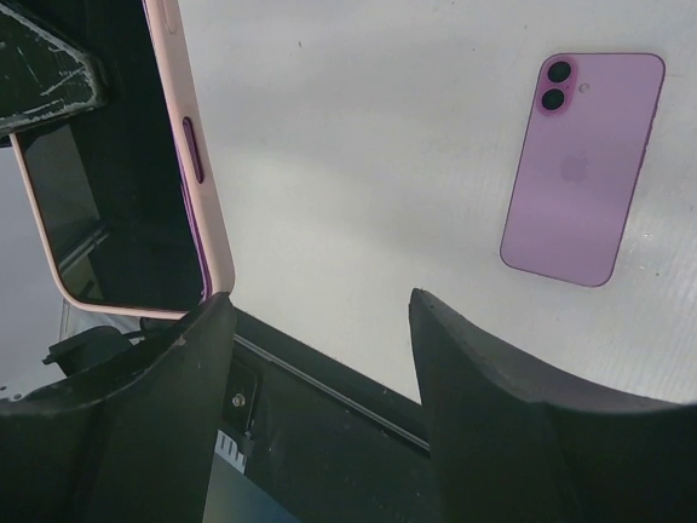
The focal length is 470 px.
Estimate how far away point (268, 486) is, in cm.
47.3
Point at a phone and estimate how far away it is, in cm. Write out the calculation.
Position in the image: (594, 105)
Endpoints: (551, 278), (607, 53)
Apparent span = √((607 − 551)² + (278 − 53)²) = 232 px
True span ≈ 14.7 cm
Depth = focal length × true span ÷ apparent span = 470 × 14.7 ÷ 232 = 29.8 cm
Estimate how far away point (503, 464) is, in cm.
7.2
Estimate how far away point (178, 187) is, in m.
0.141
